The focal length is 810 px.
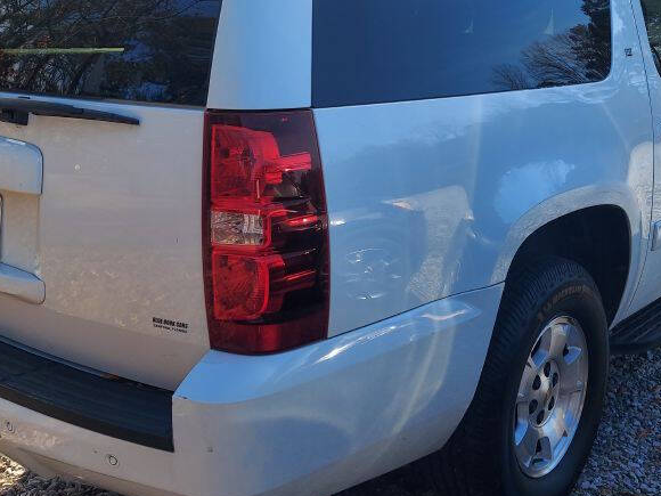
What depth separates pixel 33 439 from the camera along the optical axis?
2065mm

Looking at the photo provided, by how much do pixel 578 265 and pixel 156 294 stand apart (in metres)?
1.49

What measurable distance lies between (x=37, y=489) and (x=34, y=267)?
1173mm

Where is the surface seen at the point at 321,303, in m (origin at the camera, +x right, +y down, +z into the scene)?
(-0.02, 0.13, 1.86)

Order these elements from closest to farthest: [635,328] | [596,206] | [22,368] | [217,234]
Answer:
[217,234]
[22,368]
[596,206]
[635,328]

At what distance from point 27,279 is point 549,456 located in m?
1.79

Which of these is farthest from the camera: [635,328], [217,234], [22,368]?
[635,328]

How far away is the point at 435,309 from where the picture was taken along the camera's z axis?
213 cm

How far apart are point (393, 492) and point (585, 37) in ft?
5.68

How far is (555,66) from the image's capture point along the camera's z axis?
8.55ft

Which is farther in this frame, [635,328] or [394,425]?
[635,328]

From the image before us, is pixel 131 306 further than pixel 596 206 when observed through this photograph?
No

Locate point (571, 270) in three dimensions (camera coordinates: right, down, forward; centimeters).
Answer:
(78, 7, 262)

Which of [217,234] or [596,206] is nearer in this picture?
[217,234]

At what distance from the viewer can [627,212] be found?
287cm

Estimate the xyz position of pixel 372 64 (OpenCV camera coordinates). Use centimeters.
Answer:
(10, -46, 197)

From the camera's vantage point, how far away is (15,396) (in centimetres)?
208

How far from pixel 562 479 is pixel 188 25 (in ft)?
6.41

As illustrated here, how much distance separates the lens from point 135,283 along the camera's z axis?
6.35 feet

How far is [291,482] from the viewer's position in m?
1.93

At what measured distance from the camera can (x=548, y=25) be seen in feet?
8.59

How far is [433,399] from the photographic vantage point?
7.15 feet

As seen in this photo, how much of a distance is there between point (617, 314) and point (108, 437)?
2060 millimetres
